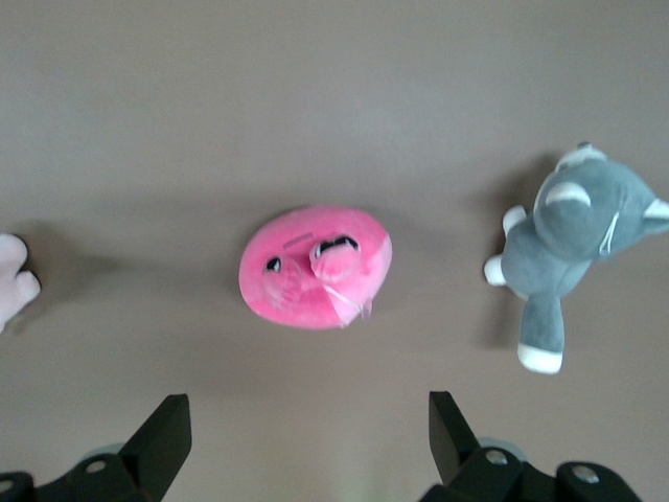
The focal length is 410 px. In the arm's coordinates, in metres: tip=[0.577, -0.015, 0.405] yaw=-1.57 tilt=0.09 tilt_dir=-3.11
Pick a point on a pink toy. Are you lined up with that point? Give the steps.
Pink toy: pixel (315, 266)
Going straight down, the gripper lands at: (322, 266)
Error right in the picture ≈ -0.007 m
Error up in the picture ≈ 0.000 m
Picture right, in the arm's axes = (cos(yaw), sin(yaw)) = (cos(-1.57), sin(-1.57)) = (0.001, -1.000)
Picture up, in the arm's axes = (-sin(yaw), cos(yaw)) = (1.000, 0.001)
Move = error right × picture right + error up × picture up = -0.007 × (0.001, -1.000) + 0.000 × (1.000, 0.001) = (0.000, 0.007) m
New position = tip + move = (0.577, -0.015) + (0.000, 0.007) = (0.577, -0.008) m
Length of the move = √(0.000² + 0.007²) = 0.007 m
Lined up (within 0.02 m)? 0.007 < 0.02, so yes
